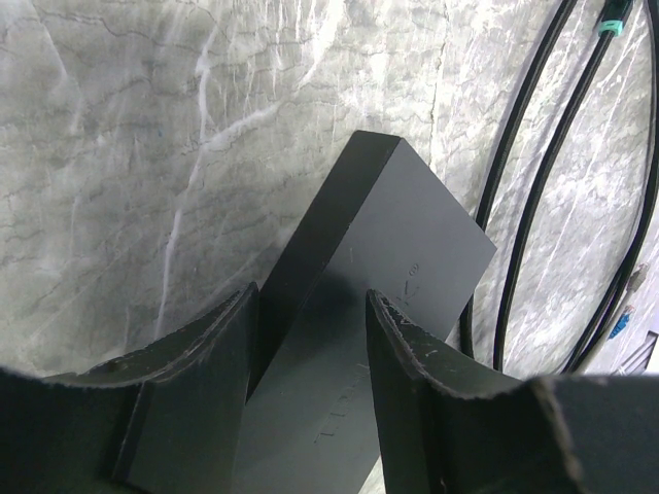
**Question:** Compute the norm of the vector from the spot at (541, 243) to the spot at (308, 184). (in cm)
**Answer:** 21.8 cm

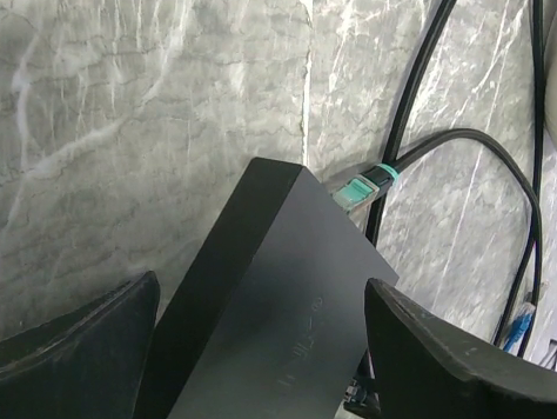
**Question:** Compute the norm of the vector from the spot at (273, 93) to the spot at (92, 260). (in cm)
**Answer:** 9.0 cm

